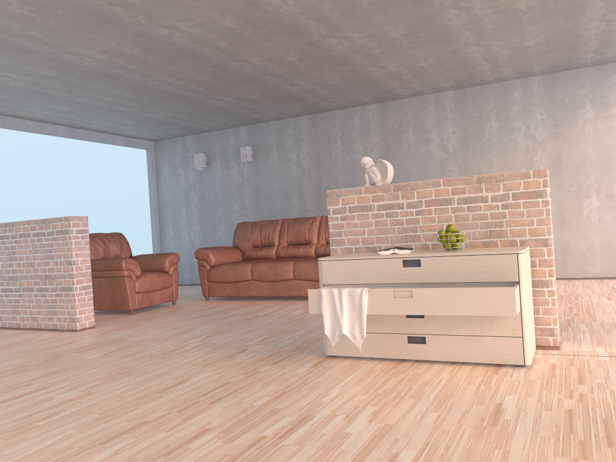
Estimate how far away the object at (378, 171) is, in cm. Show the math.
Edges: (361, 166), (392, 166)
True size ~ 21.4 cm
Size in the image = 392 - 361 = 31 px
Focal length ~ 530 px
Distance from the camera = focal length * true size / size in the image = 530 * 21.4 / 31 = 365.9 cm
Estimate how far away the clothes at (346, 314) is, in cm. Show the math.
Edges: (333, 287), (333, 350)
True size ~ 35.2 cm
Size in the image = 350 - 287 = 63 px
Distance from the camera = focal length * true size / size in the image = 530 * 35.2 / 63 = 296.1 cm
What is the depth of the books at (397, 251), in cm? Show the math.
Edges: (377, 251), (413, 250)
True size ~ 21.7 cm
Size in the image = sqrt((413 - 377)**2 + (251 - 250)**2) = 36 px
Distance from the camera = focal length * true size / size in the image = 530 * 21.7 / 36 = 319.5 cm
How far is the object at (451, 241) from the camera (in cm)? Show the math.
Edges: (437, 239), (465, 239)
True size ~ 16.4 cm
Size in the image = 465 - 437 = 28 px
Distance from the camera = focal length * true size / size in the image = 530 * 16.4 / 28 = 310.4 cm
